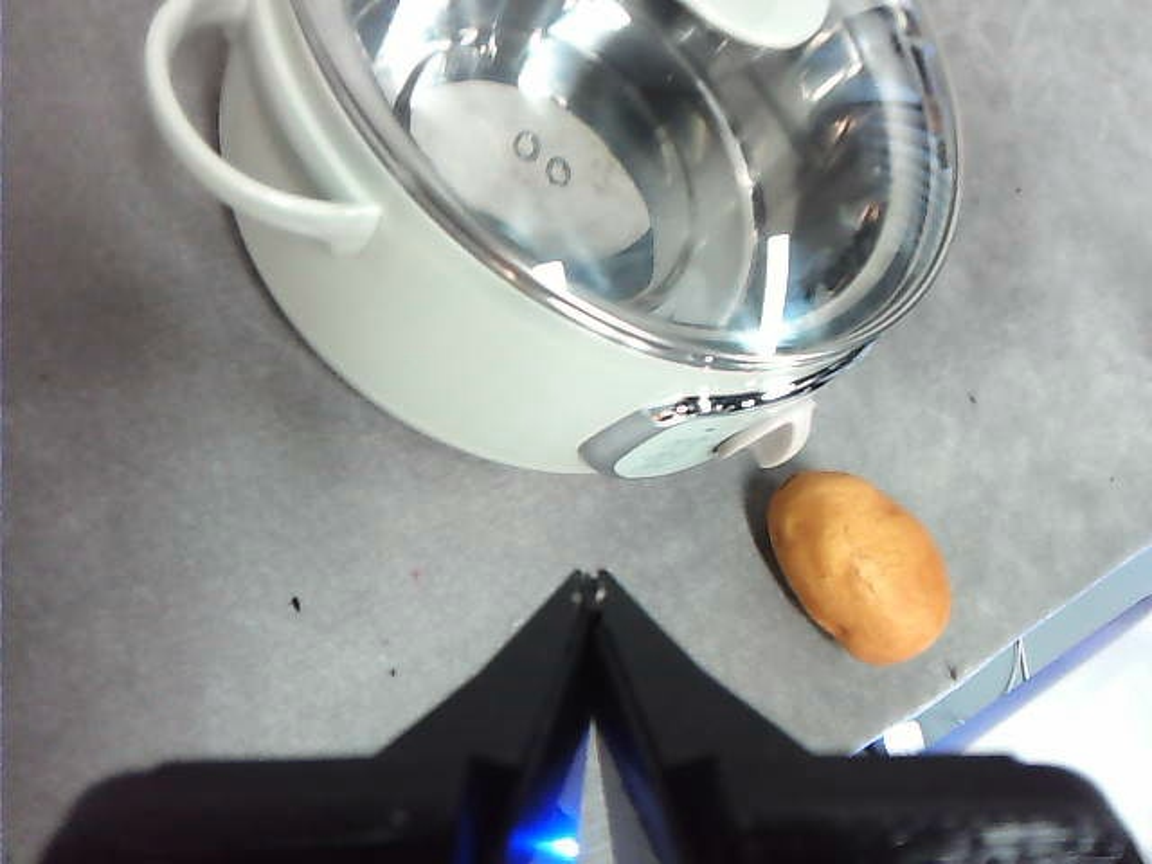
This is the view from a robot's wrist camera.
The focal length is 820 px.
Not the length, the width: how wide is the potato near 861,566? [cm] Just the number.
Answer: 6.5
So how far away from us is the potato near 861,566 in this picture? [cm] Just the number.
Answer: 35.5
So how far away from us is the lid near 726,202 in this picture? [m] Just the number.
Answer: 0.381
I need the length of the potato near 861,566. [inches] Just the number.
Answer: 3.6
